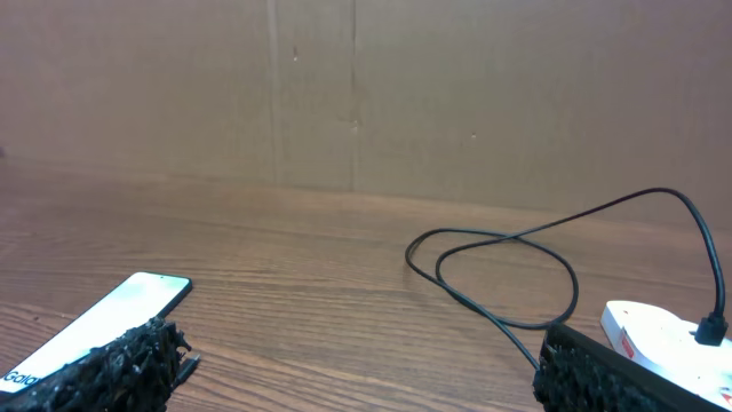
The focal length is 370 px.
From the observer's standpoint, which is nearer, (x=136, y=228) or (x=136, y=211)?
(x=136, y=228)

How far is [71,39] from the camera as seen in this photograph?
26.88 inches

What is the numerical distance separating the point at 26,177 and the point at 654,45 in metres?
1.077

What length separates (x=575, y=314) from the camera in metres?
0.374

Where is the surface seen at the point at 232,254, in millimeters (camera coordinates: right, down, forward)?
(-166, 64, 475)

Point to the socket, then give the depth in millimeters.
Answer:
(676, 337), 293 millimeters

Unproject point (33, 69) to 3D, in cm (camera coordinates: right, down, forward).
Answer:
(-65.0, -26.7, 72.7)

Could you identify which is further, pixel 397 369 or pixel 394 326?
pixel 394 326

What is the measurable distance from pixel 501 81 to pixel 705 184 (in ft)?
1.070

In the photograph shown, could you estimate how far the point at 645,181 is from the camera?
0.544m

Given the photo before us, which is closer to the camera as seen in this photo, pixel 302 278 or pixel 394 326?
pixel 394 326

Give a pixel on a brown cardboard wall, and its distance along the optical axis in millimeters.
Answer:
[342,93], 603 millimeters

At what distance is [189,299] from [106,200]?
0.351 meters

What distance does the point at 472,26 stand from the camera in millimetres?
524

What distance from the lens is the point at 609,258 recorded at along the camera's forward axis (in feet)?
1.544

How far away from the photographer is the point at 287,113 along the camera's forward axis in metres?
0.637

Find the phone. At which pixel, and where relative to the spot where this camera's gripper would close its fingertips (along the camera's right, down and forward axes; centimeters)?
(97, 326), offset (-24.8, 8.0, 24.9)

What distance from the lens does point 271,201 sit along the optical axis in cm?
62.0

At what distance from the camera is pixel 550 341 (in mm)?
92

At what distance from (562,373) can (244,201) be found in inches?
23.13
